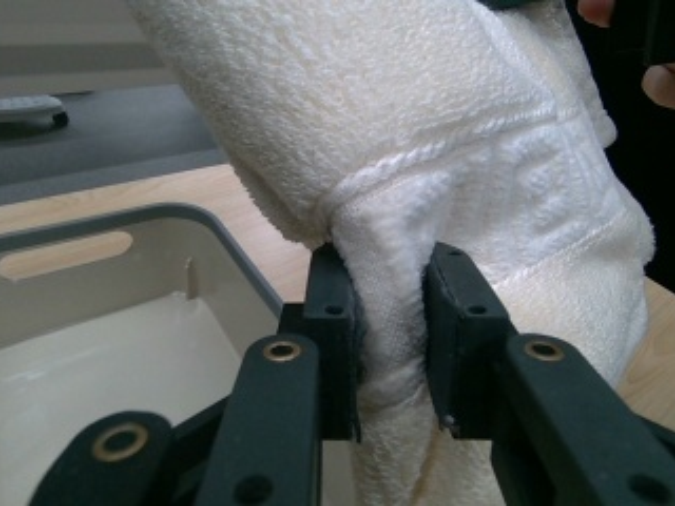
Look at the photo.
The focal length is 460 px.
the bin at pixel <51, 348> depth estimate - 32.6 centimetres
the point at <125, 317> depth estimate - 35.7 centimetres
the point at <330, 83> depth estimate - 8.8 centimetres
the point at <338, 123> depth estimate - 8.8 centimetres
